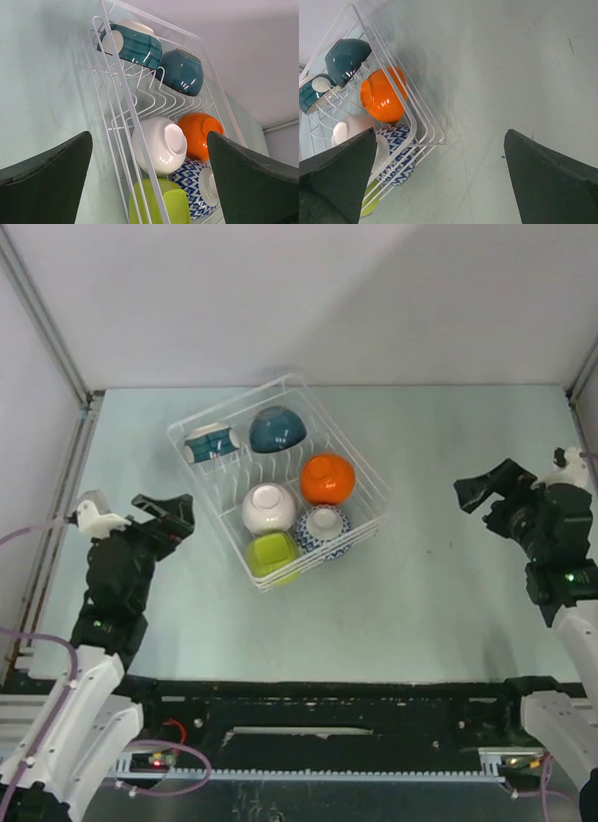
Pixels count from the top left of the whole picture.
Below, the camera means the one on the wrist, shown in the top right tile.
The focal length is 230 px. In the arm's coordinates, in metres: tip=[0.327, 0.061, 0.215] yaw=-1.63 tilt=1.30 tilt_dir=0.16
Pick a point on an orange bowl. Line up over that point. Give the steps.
Orange bowl: pixel (383, 95)
Spot straight below the gripper: (534, 158)
Offset right in the image ≈ -0.219 m
Offset up in the image ≈ 0.119 m
Image right, in the arm's axes = (cos(yaw), sin(yaw)) = (cos(-1.63), sin(-1.63)) = (-0.059, -0.998)
Image up, in the arm's axes = (-sin(yaw), cos(yaw)) = (0.998, -0.059)
Move = offset right × image right + offset up × image up = -0.219 × (-0.059, -0.998) + 0.119 × (0.998, -0.059) = (0.132, 0.212) m
Goal = tip + move = (0.327, 0.061) + (0.132, 0.212) = (0.459, 0.273) m
Length of the move = √(0.132² + 0.212²) = 0.250 m
Lined up before the move (within 0.02 m)? 0.250 ≥ 0.02, so no
